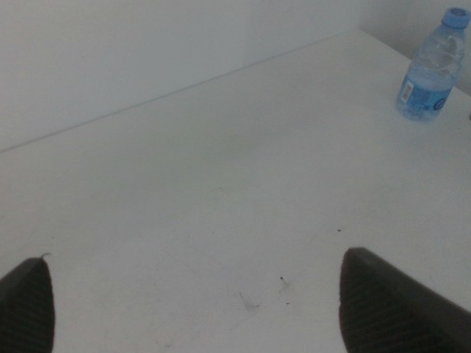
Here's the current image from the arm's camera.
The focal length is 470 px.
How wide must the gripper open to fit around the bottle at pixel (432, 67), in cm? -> 6.3 cm
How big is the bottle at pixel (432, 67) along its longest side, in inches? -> 6.2 in
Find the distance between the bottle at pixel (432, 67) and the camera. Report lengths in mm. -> 635 mm
